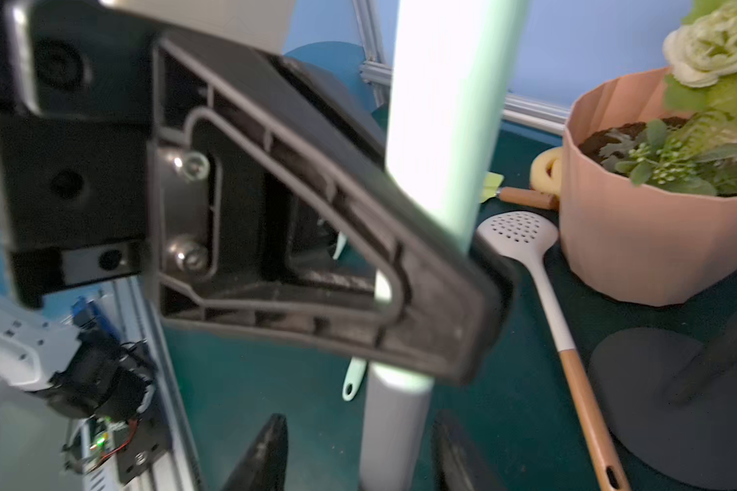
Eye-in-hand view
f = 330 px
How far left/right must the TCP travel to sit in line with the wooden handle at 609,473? Right: 234 mm
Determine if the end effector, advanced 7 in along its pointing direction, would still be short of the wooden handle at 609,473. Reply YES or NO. NO
